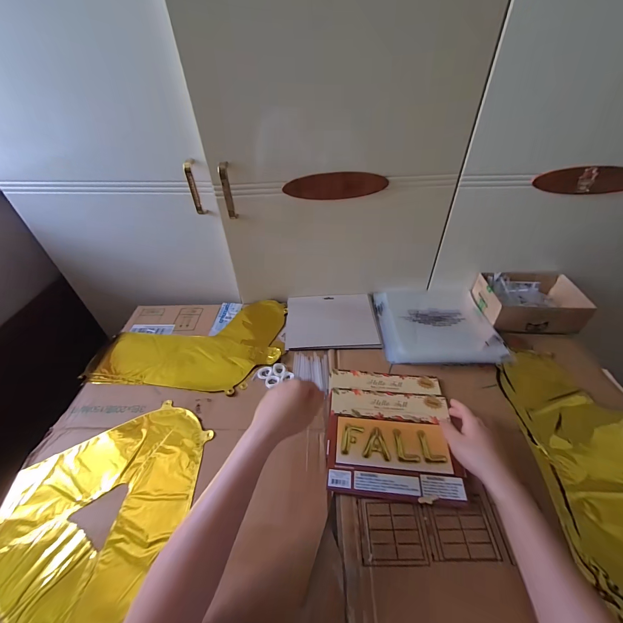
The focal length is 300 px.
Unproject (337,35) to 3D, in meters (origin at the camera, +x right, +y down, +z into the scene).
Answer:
(0.049, -0.520, 0.566)

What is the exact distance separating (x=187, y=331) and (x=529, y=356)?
0.73 metres

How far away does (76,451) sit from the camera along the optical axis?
1.603ft

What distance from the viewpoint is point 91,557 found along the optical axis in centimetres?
39.1

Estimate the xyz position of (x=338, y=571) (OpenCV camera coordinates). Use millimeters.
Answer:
(33, 325, 375)

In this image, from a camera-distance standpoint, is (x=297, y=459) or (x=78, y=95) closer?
(x=297, y=459)

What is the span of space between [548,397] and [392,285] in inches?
14.78

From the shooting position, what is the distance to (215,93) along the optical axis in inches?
19.96

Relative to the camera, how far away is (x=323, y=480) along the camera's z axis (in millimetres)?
448

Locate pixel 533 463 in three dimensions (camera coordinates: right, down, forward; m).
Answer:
(0.339, 0.232, 0.459)

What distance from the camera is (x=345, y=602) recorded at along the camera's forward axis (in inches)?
14.05

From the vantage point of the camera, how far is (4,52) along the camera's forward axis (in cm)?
77.0

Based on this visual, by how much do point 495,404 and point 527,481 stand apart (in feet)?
0.40

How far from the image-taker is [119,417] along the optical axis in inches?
21.22

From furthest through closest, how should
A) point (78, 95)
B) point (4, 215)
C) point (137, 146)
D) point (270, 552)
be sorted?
point (137, 146) > point (78, 95) > point (4, 215) > point (270, 552)

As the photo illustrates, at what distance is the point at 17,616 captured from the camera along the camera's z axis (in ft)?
1.17

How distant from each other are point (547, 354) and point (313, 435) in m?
0.50

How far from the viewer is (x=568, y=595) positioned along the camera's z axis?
0.30m

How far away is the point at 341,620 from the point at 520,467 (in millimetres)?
329

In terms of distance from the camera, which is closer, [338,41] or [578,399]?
[578,399]

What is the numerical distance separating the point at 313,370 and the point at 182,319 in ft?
1.16

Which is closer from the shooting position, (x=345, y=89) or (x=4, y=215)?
(x=345, y=89)

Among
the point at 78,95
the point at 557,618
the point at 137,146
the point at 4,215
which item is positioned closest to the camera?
the point at 557,618
